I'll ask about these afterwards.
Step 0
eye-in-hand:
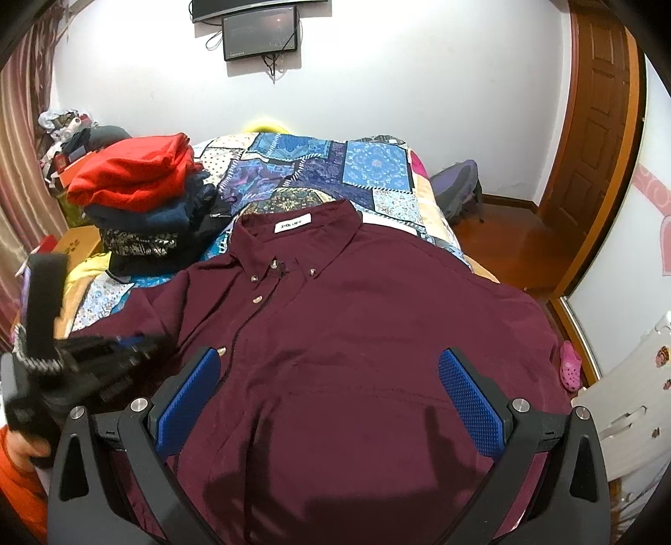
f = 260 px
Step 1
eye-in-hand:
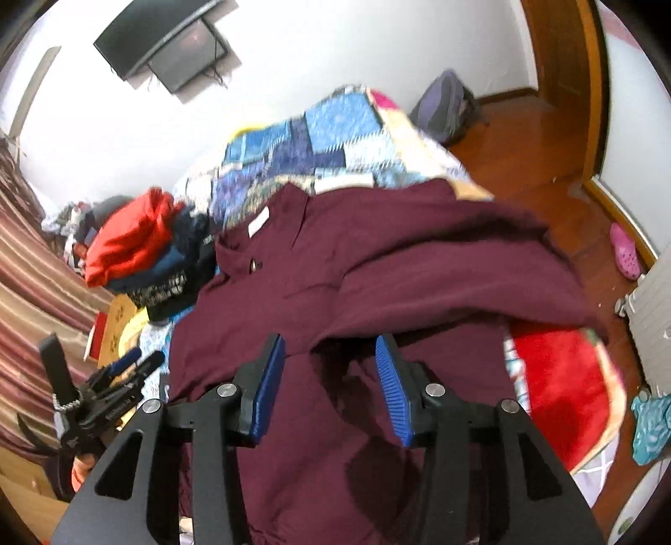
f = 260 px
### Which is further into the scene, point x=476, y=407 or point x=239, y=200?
point x=239, y=200

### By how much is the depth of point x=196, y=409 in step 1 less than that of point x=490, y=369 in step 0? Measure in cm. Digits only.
13

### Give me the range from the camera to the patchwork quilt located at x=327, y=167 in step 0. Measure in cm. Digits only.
67

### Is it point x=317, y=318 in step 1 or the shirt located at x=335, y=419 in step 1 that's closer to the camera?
shirt located at x=335, y=419 in step 1

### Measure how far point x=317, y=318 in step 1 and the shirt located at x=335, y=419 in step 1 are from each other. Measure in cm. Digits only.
9

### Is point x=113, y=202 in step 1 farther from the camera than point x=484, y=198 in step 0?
no

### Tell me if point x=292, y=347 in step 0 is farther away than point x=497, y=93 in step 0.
no

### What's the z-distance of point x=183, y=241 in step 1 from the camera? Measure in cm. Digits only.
50

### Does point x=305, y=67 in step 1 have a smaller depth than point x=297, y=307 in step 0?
no

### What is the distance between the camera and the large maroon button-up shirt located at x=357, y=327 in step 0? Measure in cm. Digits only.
22

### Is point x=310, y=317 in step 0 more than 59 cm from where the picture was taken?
no

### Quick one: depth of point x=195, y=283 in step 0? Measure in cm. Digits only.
36

